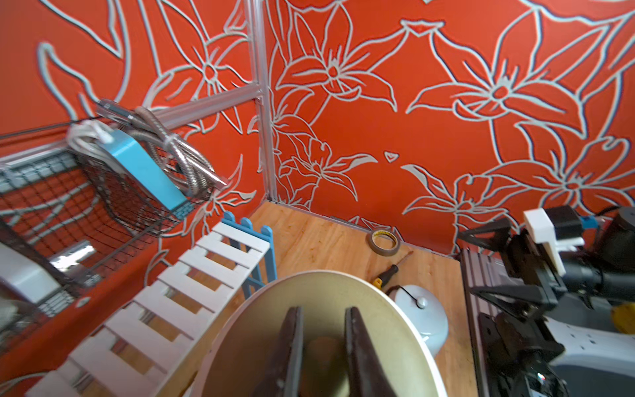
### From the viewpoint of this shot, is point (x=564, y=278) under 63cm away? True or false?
true

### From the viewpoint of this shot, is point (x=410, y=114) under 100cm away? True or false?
true

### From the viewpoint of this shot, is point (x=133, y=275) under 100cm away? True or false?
true

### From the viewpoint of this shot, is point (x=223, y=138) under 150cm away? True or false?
true

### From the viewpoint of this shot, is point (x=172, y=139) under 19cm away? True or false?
false

